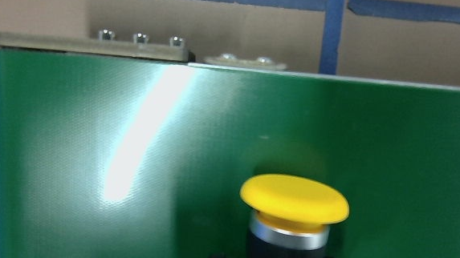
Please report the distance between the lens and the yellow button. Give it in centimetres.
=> The depth is 14 cm.
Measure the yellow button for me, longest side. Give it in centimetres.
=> Roughly 4 cm at its longest.
